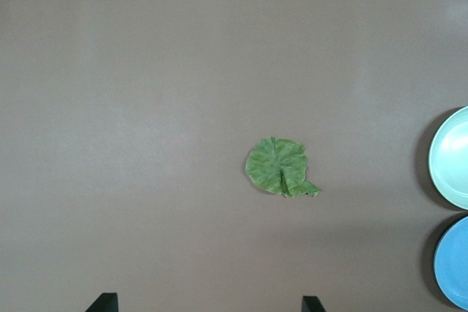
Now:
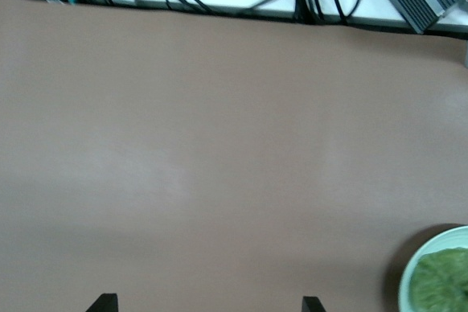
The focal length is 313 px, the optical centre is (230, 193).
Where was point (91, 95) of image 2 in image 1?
[167, 52]
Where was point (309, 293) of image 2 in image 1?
[362, 177]
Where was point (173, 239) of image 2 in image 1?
[253, 155]
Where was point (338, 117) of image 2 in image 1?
[365, 39]
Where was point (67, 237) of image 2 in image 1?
[169, 168]
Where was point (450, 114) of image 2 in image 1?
[452, 22]
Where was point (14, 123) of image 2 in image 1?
[108, 85]
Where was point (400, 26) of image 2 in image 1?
out of view
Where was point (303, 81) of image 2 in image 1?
[335, 14]
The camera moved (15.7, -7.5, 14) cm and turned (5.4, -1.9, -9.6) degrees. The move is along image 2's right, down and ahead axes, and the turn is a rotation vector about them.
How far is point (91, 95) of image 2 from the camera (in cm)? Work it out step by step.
Match in image 1: (167, 52)
Lens distortion: small
Without the rotation = (167, 52) rotated by (-5.4, 1.9, 9.6) degrees = (201, 79)
Disparity in x = 201 - 91 = 110 px
Pixels from centre = 201 - 230 = -29 px
Depth = (focal length * move right - pixels from centre * move ahead) / disparity = (313 * 15.7 - (-29) * 14) / 110 = (4914.1 - (-406)) / 110 = 5320.1 / 110 = 48.4 cm
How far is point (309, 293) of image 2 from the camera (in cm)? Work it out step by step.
Match in image 1: (362, 177)
Lens distortion: small
Without the rotation = (362, 177) rotated by (-5.4, 1.9, 9.6) degrees = (373, 230)
Disparity in x = 373 - 309 = 64 px
Pixels from centre = 373 - 230 = 143 px
Depth = (focal length * move right - pixels from centre * move ahead) / disparity = (313 * 15.7 - 143 * 14) / 64 = (4914.1 - 2002) / 64 = 2912.1 / 64 = 45.5 cm
